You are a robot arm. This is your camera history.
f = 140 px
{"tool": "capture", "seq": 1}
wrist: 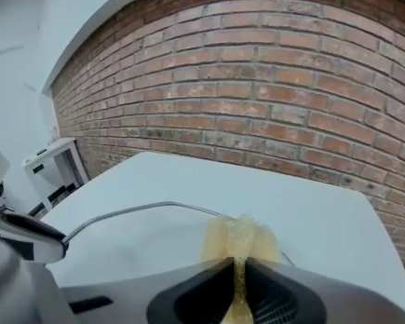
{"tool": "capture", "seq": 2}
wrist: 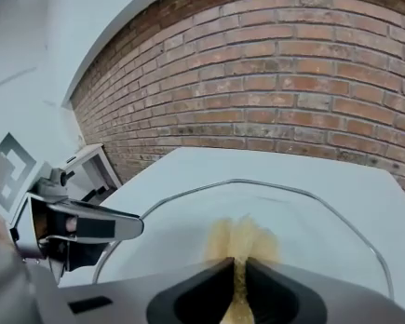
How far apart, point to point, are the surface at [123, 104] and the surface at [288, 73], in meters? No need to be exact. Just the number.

1.02

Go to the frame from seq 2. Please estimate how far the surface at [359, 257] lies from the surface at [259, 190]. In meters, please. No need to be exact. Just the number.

0.23

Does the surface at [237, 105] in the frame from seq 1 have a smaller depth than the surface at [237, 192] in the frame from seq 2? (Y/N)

N.

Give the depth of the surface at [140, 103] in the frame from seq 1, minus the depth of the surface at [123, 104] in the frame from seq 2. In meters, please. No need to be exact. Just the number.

-0.29

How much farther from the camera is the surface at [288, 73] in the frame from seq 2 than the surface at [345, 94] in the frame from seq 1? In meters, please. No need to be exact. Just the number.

0.12

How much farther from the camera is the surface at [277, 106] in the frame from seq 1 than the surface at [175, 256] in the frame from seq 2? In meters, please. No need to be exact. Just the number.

0.20

